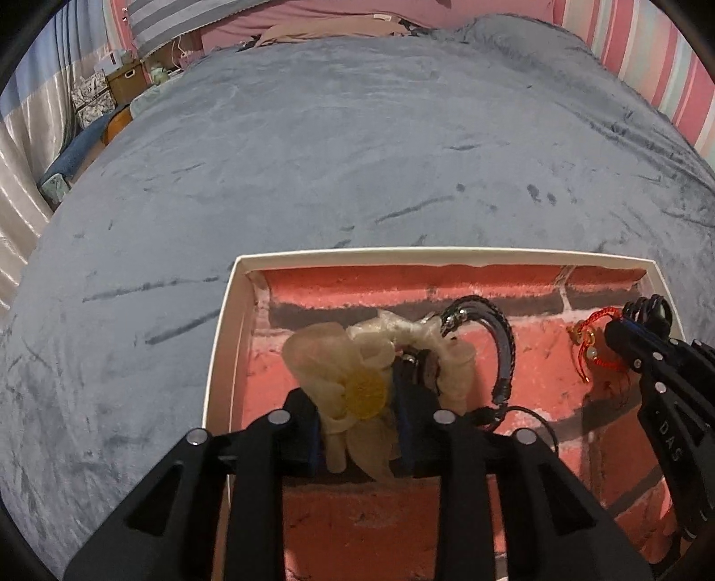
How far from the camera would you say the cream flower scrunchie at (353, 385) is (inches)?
About 3.6 in.

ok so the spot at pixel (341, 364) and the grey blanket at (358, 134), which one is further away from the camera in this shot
The grey blanket at (358, 134).

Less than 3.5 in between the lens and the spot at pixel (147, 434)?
No.

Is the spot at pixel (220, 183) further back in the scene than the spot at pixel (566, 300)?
Yes.

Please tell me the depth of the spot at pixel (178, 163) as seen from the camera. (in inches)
About 10.2 in.

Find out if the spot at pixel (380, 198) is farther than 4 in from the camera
Yes.

